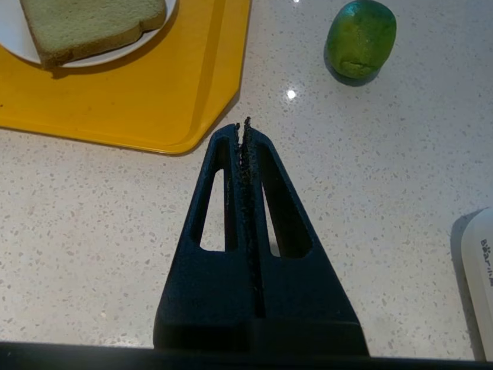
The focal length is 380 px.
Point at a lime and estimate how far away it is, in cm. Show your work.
Pixel: (362, 30)
Edge pixels: (346, 75), (375, 1)
Apparent size = √((375 − 346)² + (75 − 1)²) = 79 px
True size ≈ 6.7 cm
Depth = focal length × true size / apparent size = 380 × 6.7 / 79 = 32.2 cm
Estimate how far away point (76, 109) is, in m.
0.34
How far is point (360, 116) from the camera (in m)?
0.36
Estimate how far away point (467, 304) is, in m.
0.29
